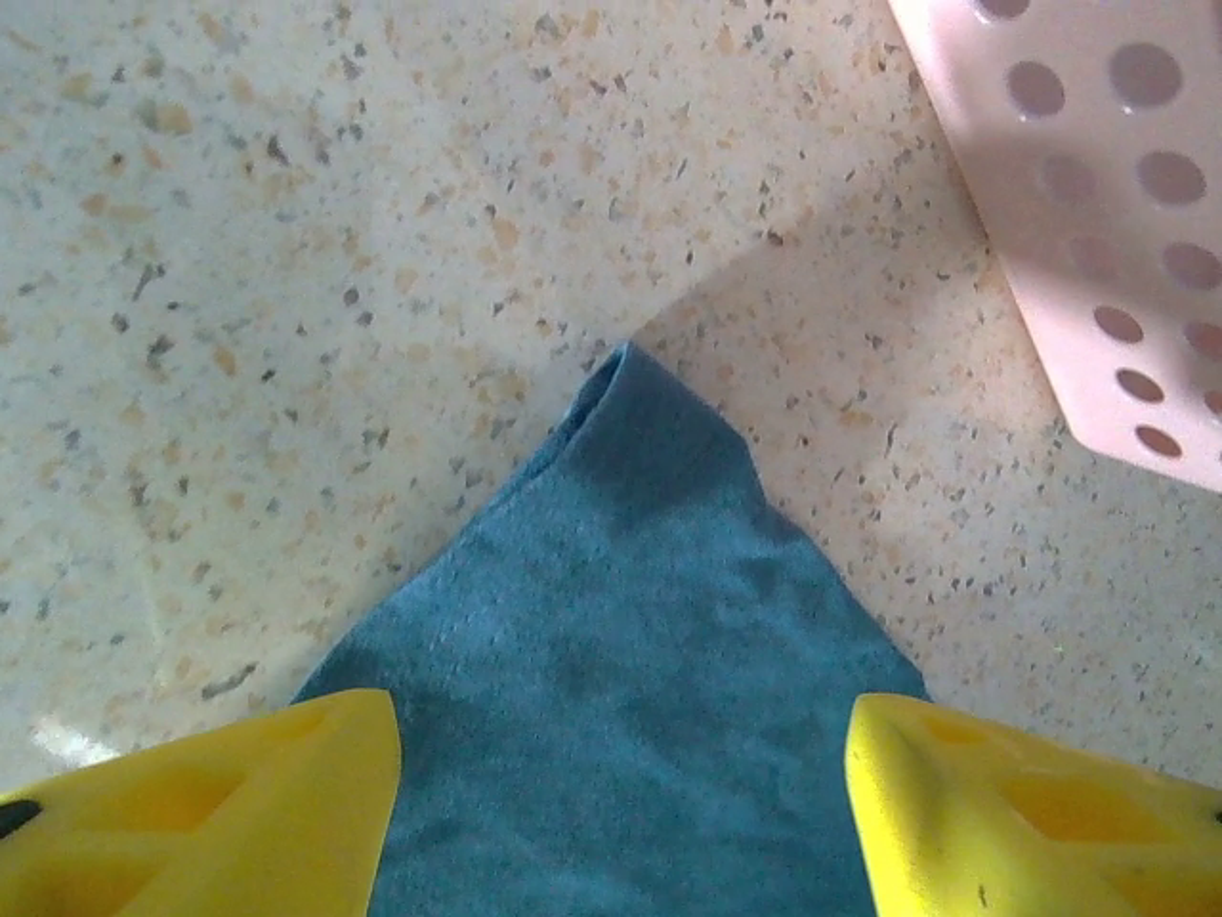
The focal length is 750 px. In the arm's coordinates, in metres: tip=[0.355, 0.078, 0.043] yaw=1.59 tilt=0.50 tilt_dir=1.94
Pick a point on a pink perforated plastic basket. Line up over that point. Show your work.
Pink perforated plastic basket: at (1089, 213)
Where the gripper would land: (534, 619)
Offset right in the image ~ 0.084 m
Offset up in the image ~ 0.061 m
Image right, in the arm's axes = (cos(yaw), sin(yaw)) = (cos(1.59), sin(1.59)) = (-0.019, 1.000)
Image up, in the arm's axes = (-sin(yaw), cos(yaw)) = (-1.000, -0.019)
Move = offset right * image right + offset up * image up = 0.084 * (-0.019, 1.000) + 0.061 * (-1.000, -0.019) = (-0.063, 0.083) m
Target = tip + move = (0.355, 0.078) + (-0.063, 0.083) = (0.292, 0.161) m
Distance to move = sqrt((-0.063)**2 + 0.083**2) = 0.104 m
Lined up to begin with (within 0.02 m)? 0.104 >= 0.02, so no
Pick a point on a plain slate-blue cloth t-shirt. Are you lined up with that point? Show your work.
Plain slate-blue cloth t-shirt: at (631, 690)
Where the gripper would land: (534, 619)
Offset right in the image ~ 0.018 m
Offset up in the image ~ -0.019 m
Image right, in the arm's axes = (cos(yaw), sin(yaw)) = (cos(1.59), sin(1.59)) = (-0.019, 1.000)
Image up, in the arm's axes = (-sin(yaw), cos(yaw)) = (-1.000, -0.019)
Move = offset right * image right + offset up * image up = 0.018 * (-0.019, 1.000) + (-0.019) * (-1.000, -0.019) = (0.019, 0.018) m
Target = tip + move = (0.355, 0.078) + (0.019, 0.018) = (0.374, 0.096) m
Distance to move = sqrt(0.019**2 + 0.018**2) = 0.026 m
Lined up (within 0.02 m)? 0.026 >= 0.02, so no
